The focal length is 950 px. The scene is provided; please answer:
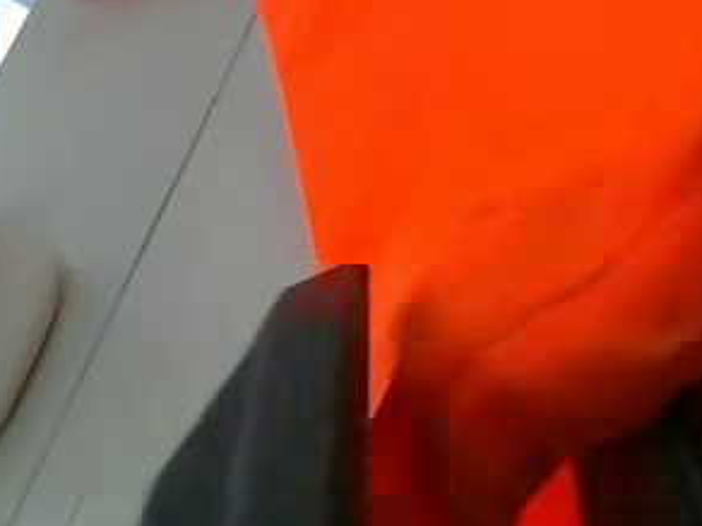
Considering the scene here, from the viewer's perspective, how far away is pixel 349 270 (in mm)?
85

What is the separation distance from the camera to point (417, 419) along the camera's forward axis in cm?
7.7

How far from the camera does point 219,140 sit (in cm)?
28.6

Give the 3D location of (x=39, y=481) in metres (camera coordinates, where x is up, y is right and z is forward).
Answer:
(-0.062, -0.088, 0.273)

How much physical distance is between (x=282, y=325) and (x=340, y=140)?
125mm

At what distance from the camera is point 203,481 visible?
66 mm

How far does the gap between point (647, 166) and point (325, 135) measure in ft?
0.459

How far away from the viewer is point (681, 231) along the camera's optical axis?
0.204 feet

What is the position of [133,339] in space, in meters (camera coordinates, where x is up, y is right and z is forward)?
(-0.022, -0.061, 0.270)

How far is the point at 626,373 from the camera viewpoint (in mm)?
64

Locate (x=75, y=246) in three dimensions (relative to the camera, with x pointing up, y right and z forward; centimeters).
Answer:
(0.6, -9.9, 34.3)

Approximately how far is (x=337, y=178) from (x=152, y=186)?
13.6 cm

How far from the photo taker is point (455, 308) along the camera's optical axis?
0.249 feet

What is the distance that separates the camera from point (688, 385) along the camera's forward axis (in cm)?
6.4

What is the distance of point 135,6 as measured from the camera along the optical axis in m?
0.429

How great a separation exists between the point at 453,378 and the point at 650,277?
0.018 m

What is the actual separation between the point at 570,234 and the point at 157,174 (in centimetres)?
25.9
